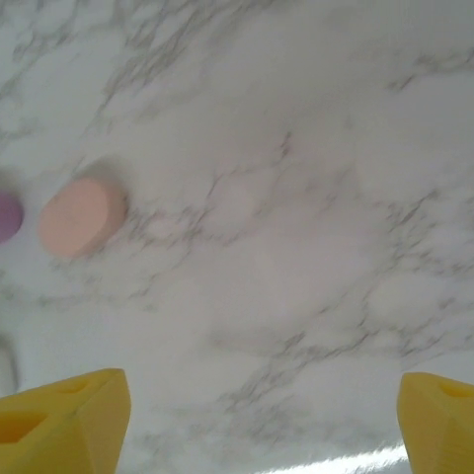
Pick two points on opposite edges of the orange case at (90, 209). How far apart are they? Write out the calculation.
Actual size ~ 6.4 cm
Endpoints: (45, 248), (120, 185)
Size in the image = sqrt((120 - 45)**2 + (248 - 185)**2) = 98 px
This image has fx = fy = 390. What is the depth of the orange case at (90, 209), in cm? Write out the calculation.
Distance = focal length * actual size / size in the image = 390 * 6.4 / 98 = 25.5 cm
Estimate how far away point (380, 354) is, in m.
0.225
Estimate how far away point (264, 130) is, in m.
0.245
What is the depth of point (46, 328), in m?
0.281
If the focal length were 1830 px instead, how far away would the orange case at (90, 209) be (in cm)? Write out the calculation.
Distance = focal length * actual size / size in the image = 1830 * 6.4 / 98 = 119.5 cm
